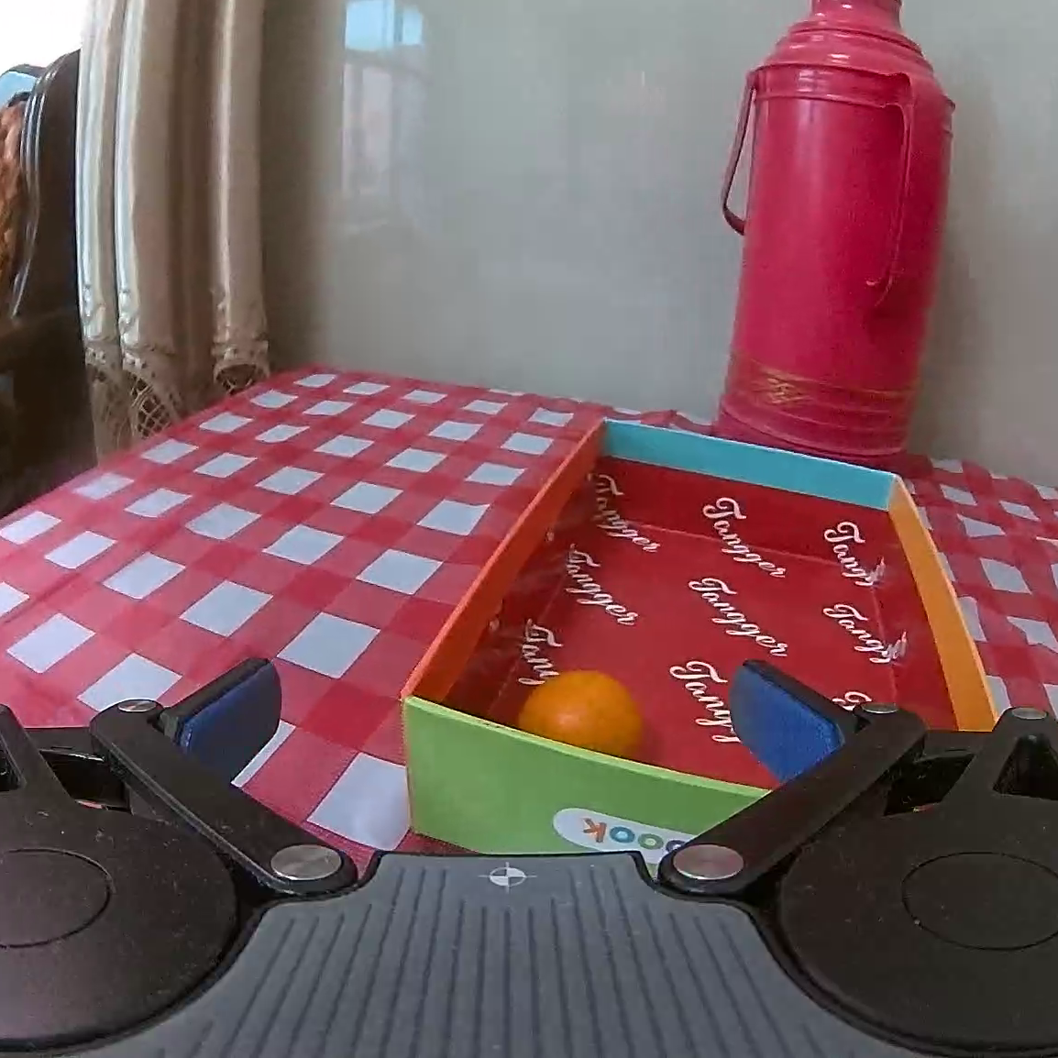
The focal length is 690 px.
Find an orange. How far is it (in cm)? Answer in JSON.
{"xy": [581, 708], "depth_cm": 19.6}
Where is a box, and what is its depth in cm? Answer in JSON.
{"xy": [668, 559], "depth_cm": 34.3}
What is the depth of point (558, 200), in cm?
55.5
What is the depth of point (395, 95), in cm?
56.1
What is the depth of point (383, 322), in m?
0.65
